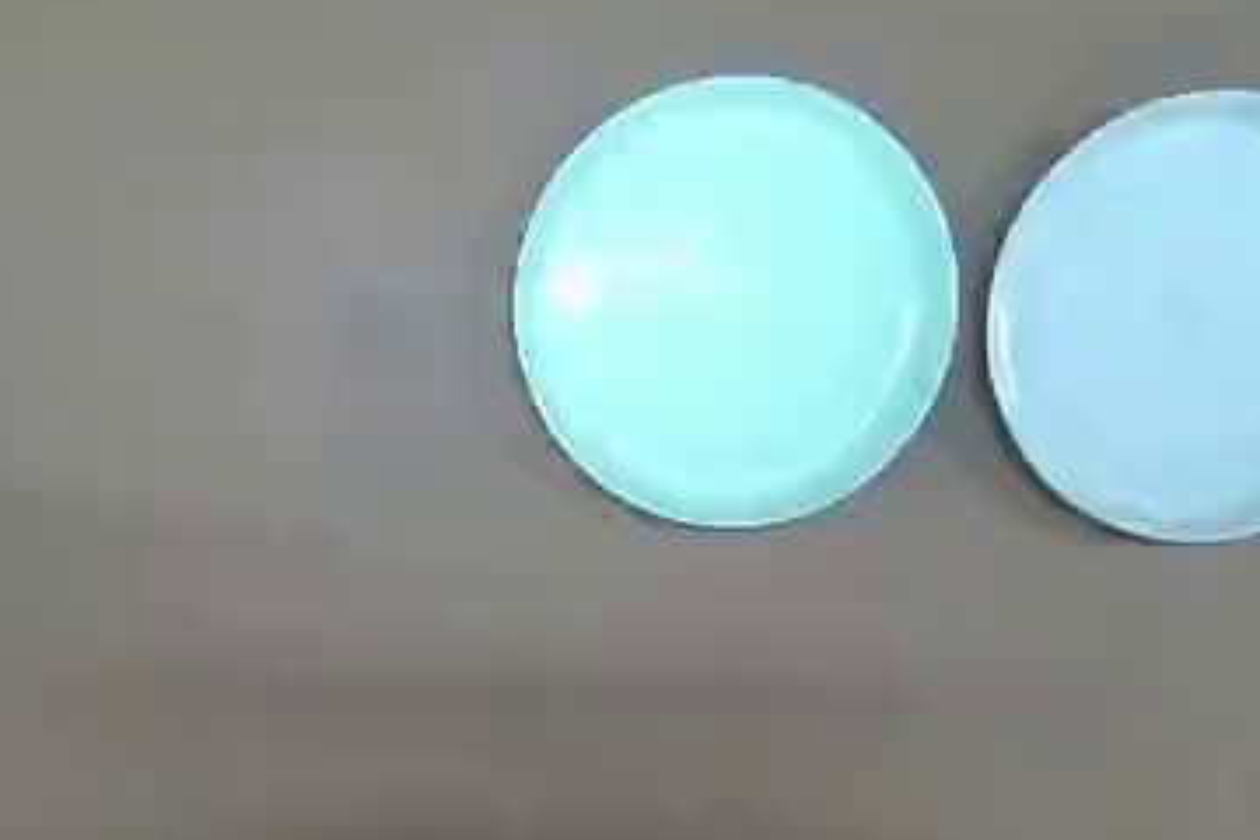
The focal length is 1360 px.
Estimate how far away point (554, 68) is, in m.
0.56
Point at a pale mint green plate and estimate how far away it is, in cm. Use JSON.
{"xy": [733, 288], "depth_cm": 57.4}
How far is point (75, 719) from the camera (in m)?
0.60
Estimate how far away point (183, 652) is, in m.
0.60
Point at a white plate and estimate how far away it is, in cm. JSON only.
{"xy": [1216, 285], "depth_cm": 57.0}
